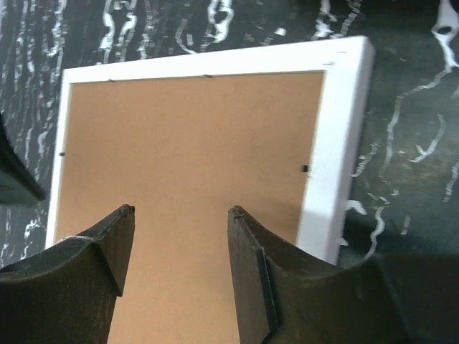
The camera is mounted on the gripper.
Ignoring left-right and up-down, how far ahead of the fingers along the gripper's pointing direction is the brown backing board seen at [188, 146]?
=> 9.9 cm
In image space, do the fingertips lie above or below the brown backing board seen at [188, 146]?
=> below
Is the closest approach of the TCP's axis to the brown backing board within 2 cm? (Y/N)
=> N
